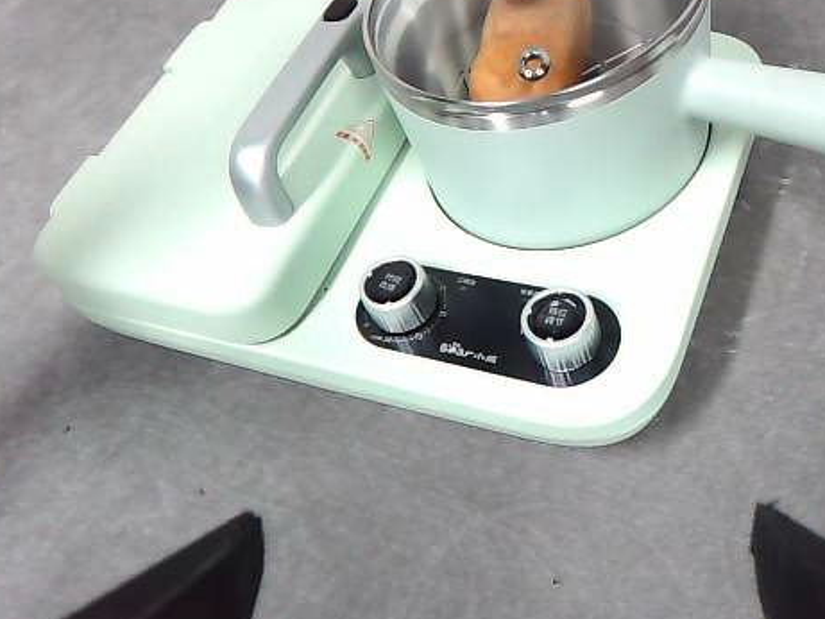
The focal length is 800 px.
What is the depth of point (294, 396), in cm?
45.5
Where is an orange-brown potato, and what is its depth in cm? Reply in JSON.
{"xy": [550, 15], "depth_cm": 36.3}
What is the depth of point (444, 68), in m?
0.400
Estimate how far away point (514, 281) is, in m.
0.392
